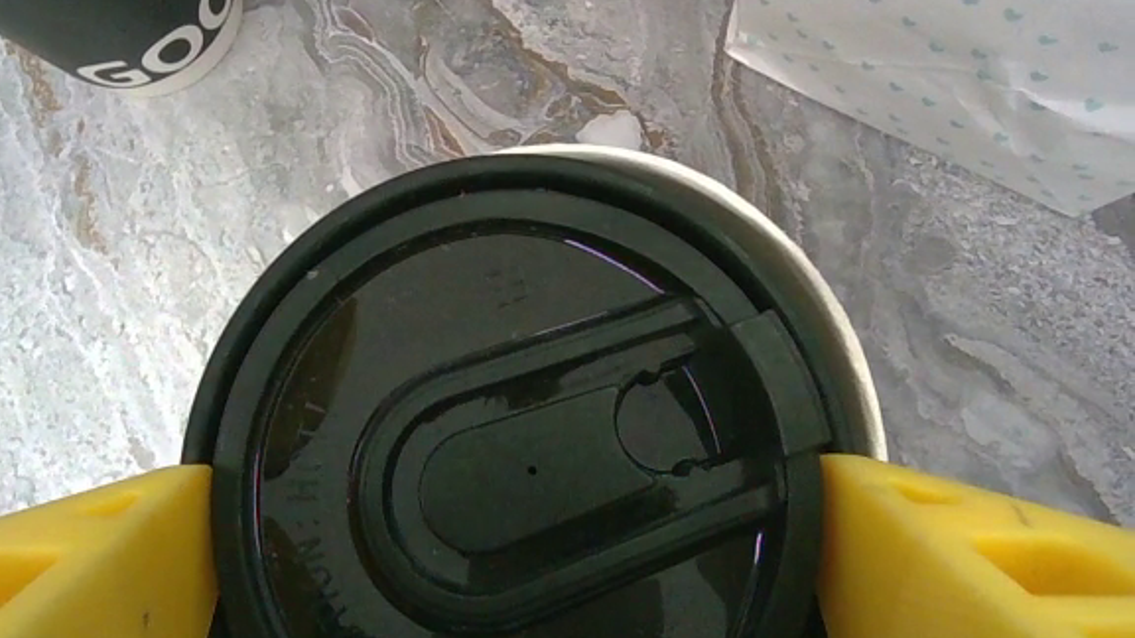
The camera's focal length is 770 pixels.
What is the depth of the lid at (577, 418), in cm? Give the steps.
Real span ≈ 8.4 cm
Endpoints: (192, 418), (842, 418)
Span in the image = 842 - 192 = 650 px
Depth = focal length * real span / span in the image = 770 * 8.4 / 650 = 10.0 cm
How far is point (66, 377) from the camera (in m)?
0.229
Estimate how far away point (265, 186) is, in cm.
24.2
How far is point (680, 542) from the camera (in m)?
0.089
